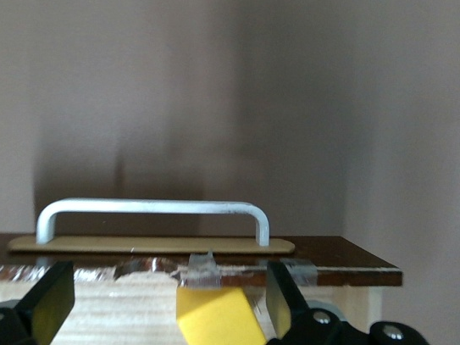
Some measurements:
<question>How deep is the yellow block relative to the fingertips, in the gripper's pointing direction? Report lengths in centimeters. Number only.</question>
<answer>6.0</answer>
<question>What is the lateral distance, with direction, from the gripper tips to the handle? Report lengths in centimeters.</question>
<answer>left 8.3</answer>
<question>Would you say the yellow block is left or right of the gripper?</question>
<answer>right</answer>
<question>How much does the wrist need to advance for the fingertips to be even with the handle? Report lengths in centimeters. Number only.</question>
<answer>8.1</answer>
